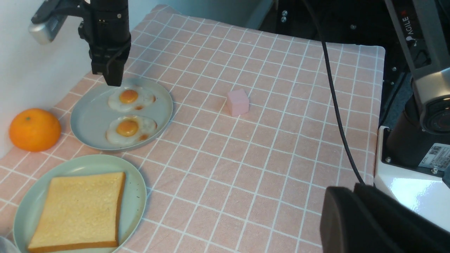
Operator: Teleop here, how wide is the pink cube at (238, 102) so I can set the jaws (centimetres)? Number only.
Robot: 4.7
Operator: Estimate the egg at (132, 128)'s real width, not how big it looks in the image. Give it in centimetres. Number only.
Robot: 9.5
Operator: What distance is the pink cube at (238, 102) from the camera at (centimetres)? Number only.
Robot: 62.3
